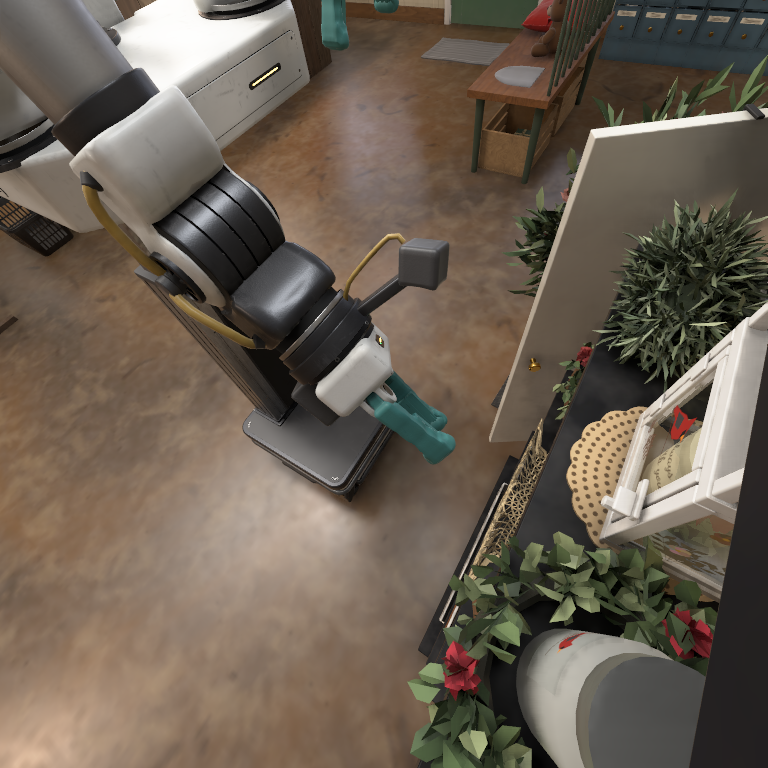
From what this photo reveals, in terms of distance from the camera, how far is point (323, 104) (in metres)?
3.008

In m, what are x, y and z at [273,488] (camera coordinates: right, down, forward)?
(-0.426, 0.403, 1.461)

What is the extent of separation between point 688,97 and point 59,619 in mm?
2069

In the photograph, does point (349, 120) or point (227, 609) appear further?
point (349, 120)

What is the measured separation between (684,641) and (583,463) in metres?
0.145

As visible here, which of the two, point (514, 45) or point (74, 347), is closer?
point (74, 347)

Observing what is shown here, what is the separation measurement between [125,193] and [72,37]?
2.27 inches

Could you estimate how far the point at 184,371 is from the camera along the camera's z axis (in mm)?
1800

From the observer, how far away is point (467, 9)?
3385 mm

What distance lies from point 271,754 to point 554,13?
3205 millimetres

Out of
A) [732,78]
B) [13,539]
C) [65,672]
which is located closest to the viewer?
[65,672]

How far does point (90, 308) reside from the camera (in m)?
2.098

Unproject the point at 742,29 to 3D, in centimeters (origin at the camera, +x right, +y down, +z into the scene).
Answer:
(227.7, -225.2, 240.6)

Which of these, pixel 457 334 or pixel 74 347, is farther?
pixel 74 347

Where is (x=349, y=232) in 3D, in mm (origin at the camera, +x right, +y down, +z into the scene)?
(-199, -872, 2181)

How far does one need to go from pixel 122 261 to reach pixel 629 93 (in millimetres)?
3501

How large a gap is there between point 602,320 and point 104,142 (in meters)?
0.734

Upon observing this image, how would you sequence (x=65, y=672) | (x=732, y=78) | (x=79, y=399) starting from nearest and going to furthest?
(x=65, y=672) < (x=79, y=399) < (x=732, y=78)

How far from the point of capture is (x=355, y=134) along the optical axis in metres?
2.722

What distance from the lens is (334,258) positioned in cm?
208.3

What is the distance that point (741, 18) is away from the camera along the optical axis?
2.375m

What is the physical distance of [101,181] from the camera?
18.1 centimetres

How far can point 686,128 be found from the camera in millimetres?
410
